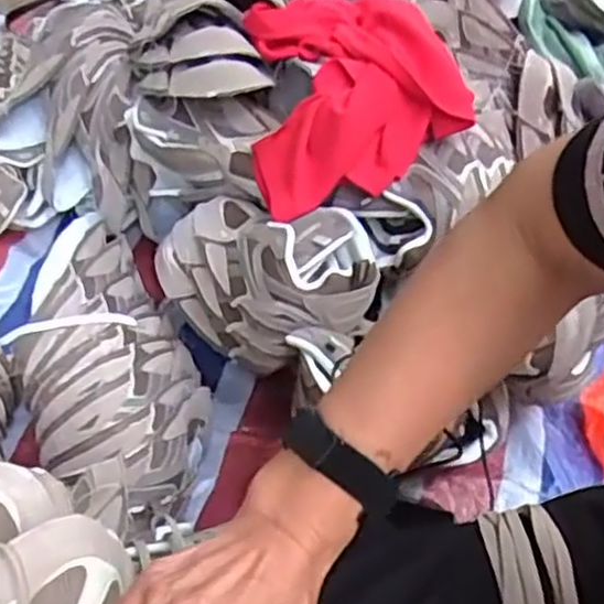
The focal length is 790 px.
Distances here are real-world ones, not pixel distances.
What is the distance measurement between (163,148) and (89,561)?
18.84 inches

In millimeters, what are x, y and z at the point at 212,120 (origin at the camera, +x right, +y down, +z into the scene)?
(-94, -191, 828)

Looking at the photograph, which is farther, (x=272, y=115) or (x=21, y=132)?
(x=21, y=132)

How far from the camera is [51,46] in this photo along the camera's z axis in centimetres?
94.8

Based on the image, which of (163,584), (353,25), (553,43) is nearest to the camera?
(163,584)

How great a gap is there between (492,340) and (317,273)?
36.9 cm

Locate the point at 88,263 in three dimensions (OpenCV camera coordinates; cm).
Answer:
(-24.2, -4.3, 88.9)

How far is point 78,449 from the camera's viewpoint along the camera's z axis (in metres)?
0.738

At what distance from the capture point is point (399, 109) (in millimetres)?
779

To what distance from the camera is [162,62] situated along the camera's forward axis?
2.728ft

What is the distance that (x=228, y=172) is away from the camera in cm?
85.2

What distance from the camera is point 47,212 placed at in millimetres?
1077

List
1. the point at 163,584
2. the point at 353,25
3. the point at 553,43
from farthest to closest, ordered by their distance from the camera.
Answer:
the point at 553,43
the point at 353,25
the point at 163,584

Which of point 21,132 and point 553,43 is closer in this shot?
point 21,132

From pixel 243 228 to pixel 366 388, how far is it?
441 mm

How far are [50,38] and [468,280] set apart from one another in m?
0.735

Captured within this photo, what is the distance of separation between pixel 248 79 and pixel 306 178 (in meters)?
0.118

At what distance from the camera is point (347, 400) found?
0.412 metres

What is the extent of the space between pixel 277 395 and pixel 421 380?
20.70 inches

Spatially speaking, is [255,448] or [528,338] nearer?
[528,338]

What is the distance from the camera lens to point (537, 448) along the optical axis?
90.2 centimetres

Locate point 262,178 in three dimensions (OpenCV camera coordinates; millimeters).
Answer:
(-40, -126, 803)

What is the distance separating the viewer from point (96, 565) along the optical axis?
19.50 inches
